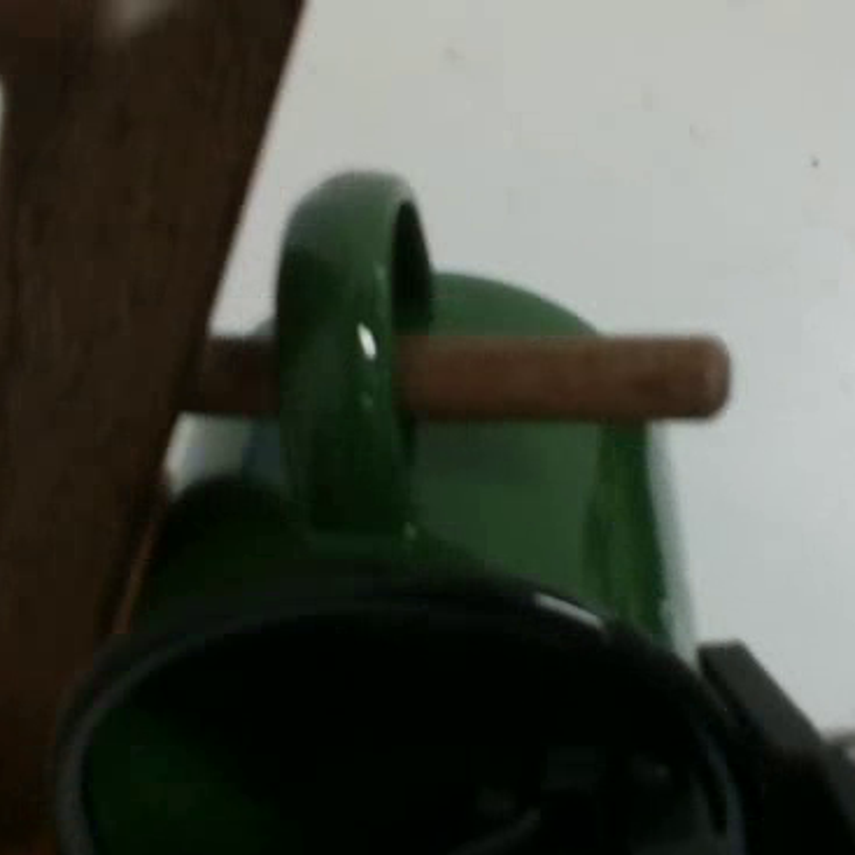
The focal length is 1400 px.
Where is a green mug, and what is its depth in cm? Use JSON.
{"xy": [390, 606], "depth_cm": 14.3}
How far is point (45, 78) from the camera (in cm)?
12.5
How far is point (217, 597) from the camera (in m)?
0.144
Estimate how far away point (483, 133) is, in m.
0.422
